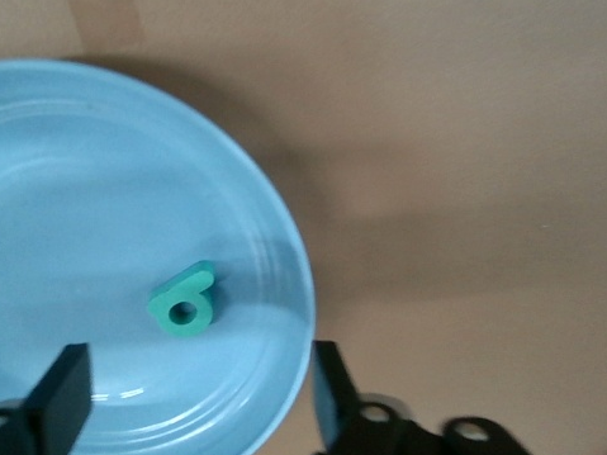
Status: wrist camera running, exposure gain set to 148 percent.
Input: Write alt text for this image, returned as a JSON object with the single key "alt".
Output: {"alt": "Teal letter-shaped piece on a blue plate, with black gripper fingers at the bottom edge"}
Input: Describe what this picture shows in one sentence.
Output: A small teal letter-shaped piece lies on a light blue plate on a tan surface, with two black gripper fingers at the bottom of the view.
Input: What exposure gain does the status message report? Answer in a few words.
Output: 148 percent
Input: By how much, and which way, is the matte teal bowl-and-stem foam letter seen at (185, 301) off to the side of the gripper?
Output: It comes to 0.9cm to the left.
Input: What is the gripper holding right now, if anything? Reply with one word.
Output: Nothing
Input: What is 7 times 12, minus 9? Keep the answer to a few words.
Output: It is 75
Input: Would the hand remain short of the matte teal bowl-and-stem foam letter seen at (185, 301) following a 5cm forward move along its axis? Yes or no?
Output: no
